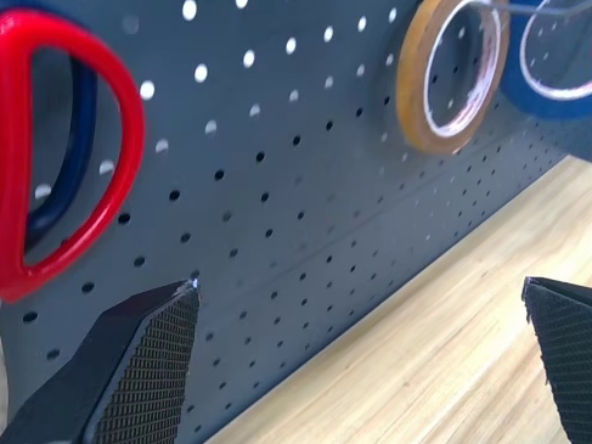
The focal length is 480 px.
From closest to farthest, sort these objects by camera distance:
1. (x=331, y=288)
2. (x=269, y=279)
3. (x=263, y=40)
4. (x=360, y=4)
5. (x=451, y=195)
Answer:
(x=263, y=40), (x=360, y=4), (x=269, y=279), (x=331, y=288), (x=451, y=195)

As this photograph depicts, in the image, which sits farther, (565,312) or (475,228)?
(475,228)

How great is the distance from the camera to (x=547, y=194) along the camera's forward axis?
1.700ft

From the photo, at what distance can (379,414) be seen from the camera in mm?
318

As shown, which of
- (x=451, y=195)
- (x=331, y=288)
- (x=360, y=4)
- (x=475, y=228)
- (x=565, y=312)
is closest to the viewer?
(x=565, y=312)

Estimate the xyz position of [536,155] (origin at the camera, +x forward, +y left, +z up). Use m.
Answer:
(0.506, -0.260, 0.073)

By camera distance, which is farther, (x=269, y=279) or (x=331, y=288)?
(x=331, y=288)

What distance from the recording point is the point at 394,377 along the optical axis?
340 millimetres

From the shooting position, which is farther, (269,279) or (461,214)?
(461,214)

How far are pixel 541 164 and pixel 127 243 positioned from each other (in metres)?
0.48

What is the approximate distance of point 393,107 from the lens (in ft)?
0.95

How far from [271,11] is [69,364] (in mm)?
170

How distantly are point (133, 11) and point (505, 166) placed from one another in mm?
391

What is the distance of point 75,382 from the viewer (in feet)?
0.22

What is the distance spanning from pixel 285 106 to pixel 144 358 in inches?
6.87

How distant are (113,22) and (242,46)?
0.172ft

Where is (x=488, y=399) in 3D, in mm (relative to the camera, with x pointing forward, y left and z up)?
(322, -135, -125)

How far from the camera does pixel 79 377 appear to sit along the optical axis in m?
0.07

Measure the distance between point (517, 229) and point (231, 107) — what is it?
36.7 centimetres

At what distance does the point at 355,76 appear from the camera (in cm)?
25.5

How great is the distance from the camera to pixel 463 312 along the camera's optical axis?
1.270 feet

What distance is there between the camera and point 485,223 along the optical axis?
1.576ft

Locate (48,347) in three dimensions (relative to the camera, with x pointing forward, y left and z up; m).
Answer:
(0.203, 0.104, -0.053)
